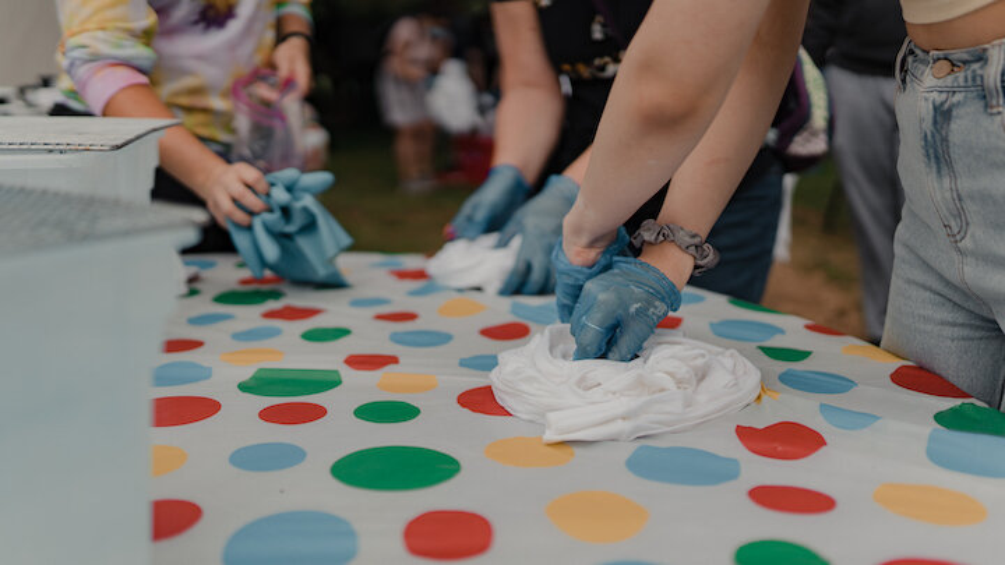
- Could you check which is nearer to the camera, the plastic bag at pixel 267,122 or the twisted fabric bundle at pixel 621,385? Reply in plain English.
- The nearer to the camera, of the plastic bag at pixel 267,122 and the twisted fabric bundle at pixel 621,385, is the twisted fabric bundle.
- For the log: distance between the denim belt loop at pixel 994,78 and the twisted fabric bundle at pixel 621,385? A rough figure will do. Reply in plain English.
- Straight-line distance, the denim belt loop at pixel 994,78 to the twisted fabric bundle at pixel 621,385: 16 in.
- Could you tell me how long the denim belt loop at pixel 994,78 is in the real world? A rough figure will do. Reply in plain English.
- The real-world length of the denim belt loop at pixel 994,78 comes to approximately 2 in.
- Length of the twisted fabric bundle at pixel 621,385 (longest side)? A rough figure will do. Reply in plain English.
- The true length of the twisted fabric bundle at pixel 621,385, not its pixel size, is 9 in.
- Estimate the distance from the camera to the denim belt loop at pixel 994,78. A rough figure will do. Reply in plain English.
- The camera sees the denim belt loop at pixel 994,78 at a depth of 35 in.
